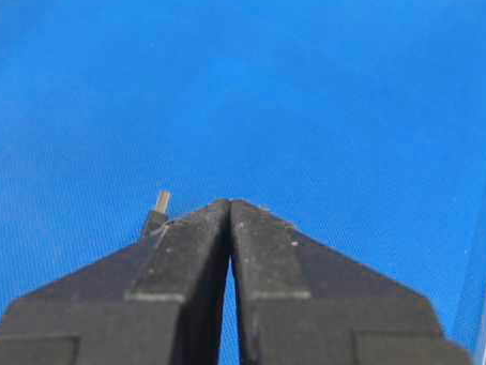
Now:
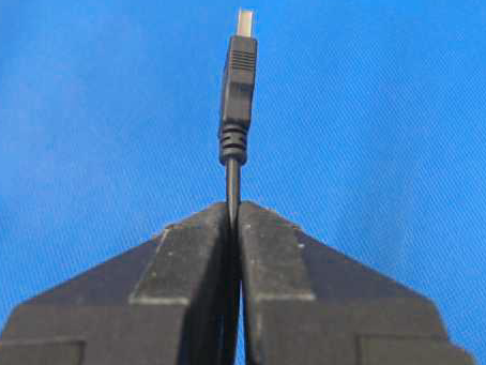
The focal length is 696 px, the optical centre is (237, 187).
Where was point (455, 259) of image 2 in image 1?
hidden
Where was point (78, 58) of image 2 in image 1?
[26, 97]
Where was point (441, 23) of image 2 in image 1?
[343, 136]
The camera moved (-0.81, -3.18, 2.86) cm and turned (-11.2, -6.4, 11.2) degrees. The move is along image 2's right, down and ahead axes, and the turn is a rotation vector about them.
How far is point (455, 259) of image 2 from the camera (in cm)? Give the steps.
Same point in image 1: hidden, so can't triangulate
Depth by eye ≈ 23.0 cm
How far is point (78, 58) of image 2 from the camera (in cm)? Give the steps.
Same point in image 1: (26, 97)
Lens distortion: small
Corrected for the turn = (26, 97) rotated by (11.2, 6.4, -11.2) degrees = (75, -5)
Shift in y = -5 - 58 = -63 px
Pixels from centre = -5 - 187 = -192 px
Depth = (focal length · move down - pixels from centre · move ahead) / shift = (696 · (-3.18) - (-192) · 2.86) / (-63) = (-2213.28 - (-549.12)) / (-63) = -1664.16 / (-63) = 26.4 cm
